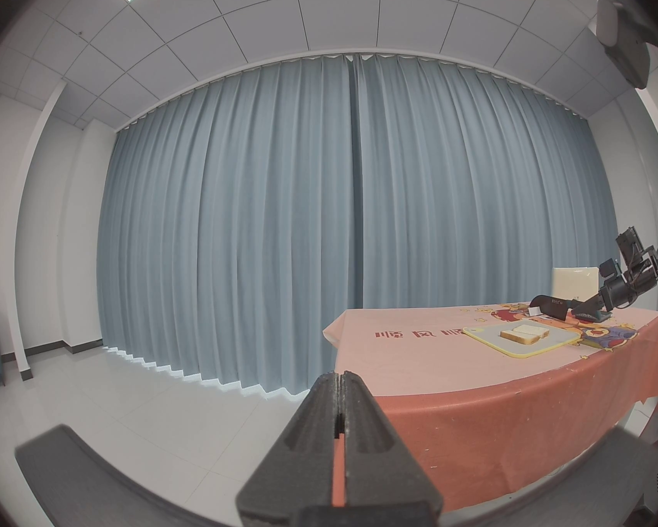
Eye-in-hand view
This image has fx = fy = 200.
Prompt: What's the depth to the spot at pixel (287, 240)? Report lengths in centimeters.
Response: The camera is 130.1 cm from the spot at pixel (287, 240).

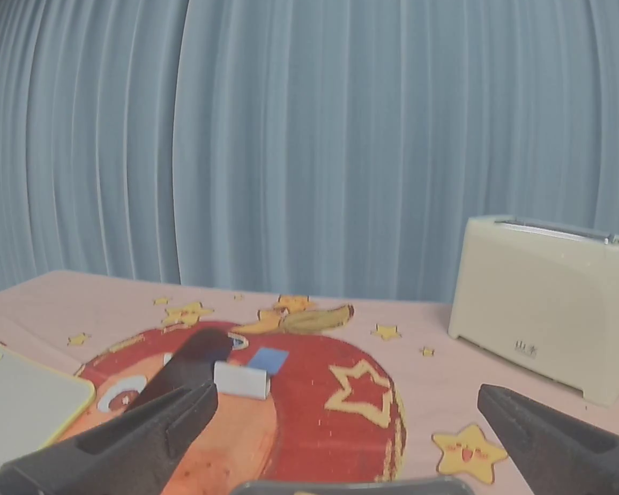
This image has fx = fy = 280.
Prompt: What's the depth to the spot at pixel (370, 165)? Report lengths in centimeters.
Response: The camera is 86.1 cm from the spot at pixel (370, 165).

